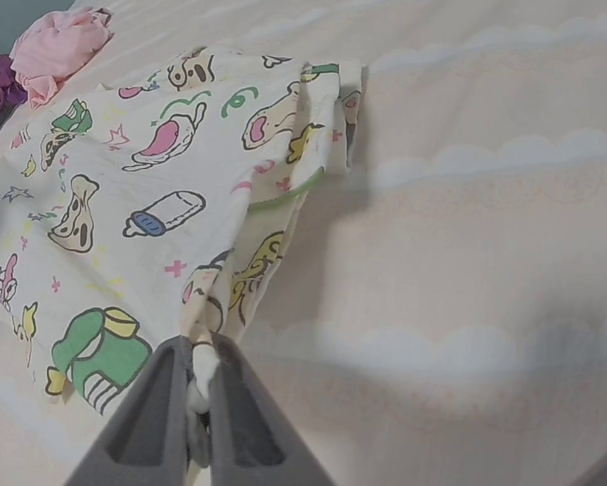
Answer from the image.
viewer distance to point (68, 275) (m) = 0.118
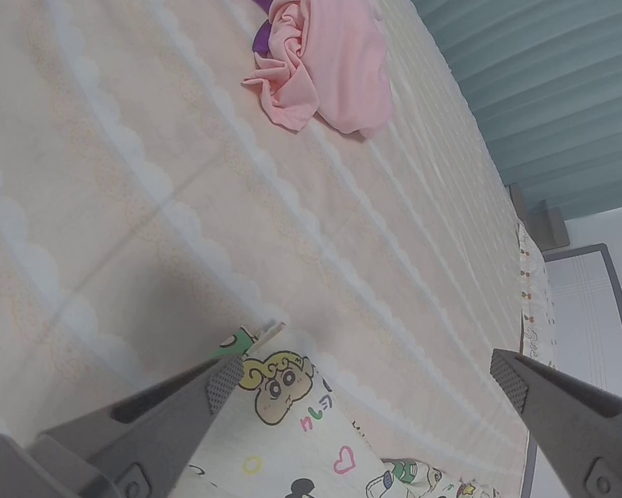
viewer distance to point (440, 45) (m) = 0.949
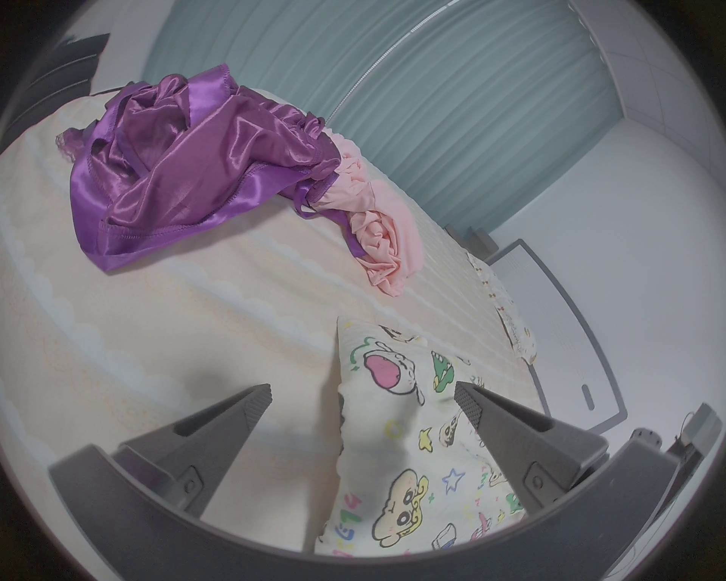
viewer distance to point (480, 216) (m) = 1.560
